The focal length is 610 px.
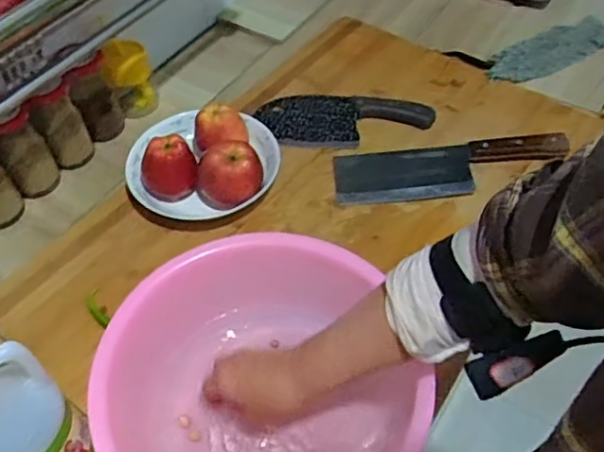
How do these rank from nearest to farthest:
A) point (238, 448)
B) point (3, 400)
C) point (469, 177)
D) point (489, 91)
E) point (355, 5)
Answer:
1. point (3, 400)
2. point (238, 448)
3. point (469, 177)
4. point (489, 91)
5. point (355, 5)

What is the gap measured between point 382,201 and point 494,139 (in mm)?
164

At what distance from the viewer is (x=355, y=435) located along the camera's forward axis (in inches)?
21.90

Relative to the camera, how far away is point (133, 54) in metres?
0.815

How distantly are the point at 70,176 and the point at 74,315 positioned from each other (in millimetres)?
238

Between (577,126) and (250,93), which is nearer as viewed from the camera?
(577,126)

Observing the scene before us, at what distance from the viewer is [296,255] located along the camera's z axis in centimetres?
59.5

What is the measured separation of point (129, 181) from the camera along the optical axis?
0.736 m

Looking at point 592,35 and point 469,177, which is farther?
point 592,35

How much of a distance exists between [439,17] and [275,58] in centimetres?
29.9

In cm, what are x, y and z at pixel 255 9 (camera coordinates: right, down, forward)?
(-7.7, -35.4, 100.4)

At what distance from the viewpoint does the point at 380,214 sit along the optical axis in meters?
0.724

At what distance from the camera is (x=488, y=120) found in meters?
0.820

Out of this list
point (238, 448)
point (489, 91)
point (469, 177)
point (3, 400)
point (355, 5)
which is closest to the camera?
point (3, 400)

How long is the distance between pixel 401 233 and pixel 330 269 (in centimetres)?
14.4

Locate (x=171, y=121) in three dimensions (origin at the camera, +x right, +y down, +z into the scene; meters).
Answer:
(-0.168, -0.135, 0.792)

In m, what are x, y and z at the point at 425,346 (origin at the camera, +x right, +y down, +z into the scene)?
(0.087, 0.085, 0.433)

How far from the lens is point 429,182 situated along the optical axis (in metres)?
0.741

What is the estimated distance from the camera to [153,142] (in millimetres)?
705

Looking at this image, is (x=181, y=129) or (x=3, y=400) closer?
(x=3, y=400)

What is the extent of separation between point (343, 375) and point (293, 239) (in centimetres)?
16.4

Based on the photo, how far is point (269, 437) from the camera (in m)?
0.559

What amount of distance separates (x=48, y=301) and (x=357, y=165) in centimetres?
38.7
